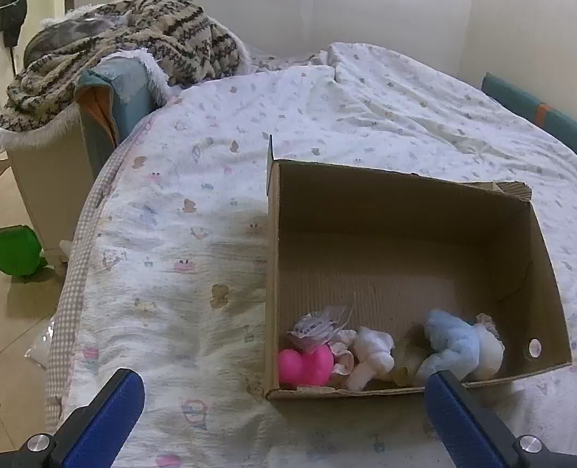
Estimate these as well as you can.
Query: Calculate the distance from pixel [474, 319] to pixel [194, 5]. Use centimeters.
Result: 113.0 centimeters
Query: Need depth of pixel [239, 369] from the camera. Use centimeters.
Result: 27.9 centimeters
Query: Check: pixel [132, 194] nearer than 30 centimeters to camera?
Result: no
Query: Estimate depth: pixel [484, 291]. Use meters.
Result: 0.352 meters
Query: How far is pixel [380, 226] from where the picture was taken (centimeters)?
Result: 35.8 centimeters
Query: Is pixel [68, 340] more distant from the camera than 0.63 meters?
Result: no
